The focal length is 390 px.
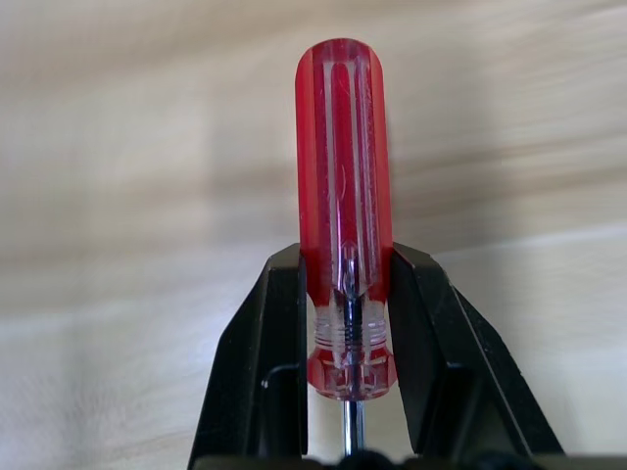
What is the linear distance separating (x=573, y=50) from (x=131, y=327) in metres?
0.168

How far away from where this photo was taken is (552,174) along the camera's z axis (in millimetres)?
119

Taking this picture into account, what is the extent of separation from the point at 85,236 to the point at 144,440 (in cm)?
6.7

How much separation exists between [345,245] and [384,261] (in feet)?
0.039

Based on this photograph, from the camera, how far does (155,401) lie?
0.116m

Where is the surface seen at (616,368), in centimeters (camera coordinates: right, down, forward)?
(8.7, 3.8, 10.9)

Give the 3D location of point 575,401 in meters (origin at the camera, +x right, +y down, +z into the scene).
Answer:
(0.075, 0.048, 0.109)

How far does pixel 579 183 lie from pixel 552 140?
16mm

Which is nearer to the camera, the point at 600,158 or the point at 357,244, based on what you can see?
the point at 357,244

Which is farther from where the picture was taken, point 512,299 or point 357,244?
point 512,299

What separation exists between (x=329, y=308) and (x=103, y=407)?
81 millimetres

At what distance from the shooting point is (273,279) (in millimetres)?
81

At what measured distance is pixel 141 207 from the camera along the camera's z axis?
0.126m

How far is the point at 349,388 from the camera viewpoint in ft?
0.310

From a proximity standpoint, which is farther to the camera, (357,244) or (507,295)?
(507,295)

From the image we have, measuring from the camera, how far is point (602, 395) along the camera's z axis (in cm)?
10.9

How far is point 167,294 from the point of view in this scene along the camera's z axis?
12.1 centimetres

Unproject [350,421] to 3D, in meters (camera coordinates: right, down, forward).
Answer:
(0.009, 0.045, 0.093)

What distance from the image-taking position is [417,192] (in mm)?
113

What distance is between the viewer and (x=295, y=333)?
0.226 feet

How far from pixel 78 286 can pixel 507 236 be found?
13.6cm
